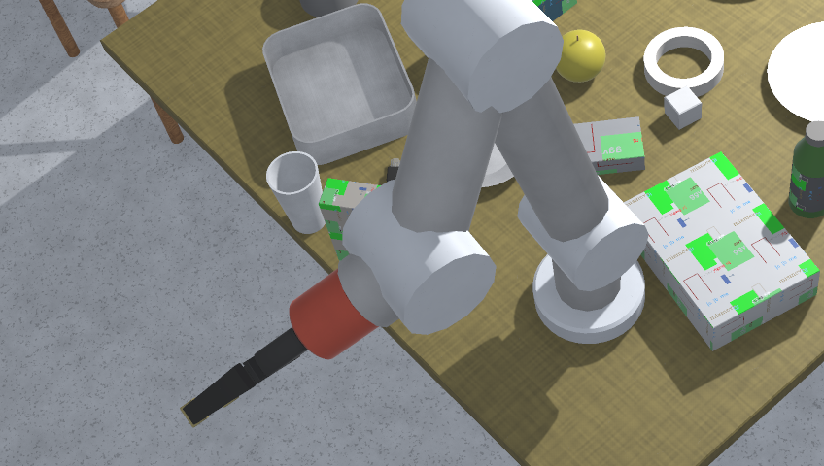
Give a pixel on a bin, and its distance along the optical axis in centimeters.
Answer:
[340,83], 213.7 centimeters

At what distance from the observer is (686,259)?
1824 mm

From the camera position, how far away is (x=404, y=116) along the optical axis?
2.04 meters

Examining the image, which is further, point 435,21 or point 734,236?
point 734,236

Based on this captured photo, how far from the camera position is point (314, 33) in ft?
7.10

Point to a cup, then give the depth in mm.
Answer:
[297, 189], 1998 mm

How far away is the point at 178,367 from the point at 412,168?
1541mm

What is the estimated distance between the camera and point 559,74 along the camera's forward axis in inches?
82.22

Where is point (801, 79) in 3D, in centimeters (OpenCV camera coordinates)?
(53.0, -21.0, 201.5)

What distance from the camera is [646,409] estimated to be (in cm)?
178.7

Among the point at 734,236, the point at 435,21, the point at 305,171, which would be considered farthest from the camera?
the point at 305,171

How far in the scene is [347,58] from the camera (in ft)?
7.09

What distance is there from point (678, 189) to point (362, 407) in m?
1.02

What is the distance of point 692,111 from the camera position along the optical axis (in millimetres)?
1984

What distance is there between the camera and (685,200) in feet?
6.14

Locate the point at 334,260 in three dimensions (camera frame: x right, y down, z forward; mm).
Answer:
(-103, 37, 1974)

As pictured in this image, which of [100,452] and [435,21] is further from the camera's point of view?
[100,452]

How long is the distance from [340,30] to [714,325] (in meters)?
0.74

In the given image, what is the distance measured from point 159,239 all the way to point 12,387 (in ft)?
1.36
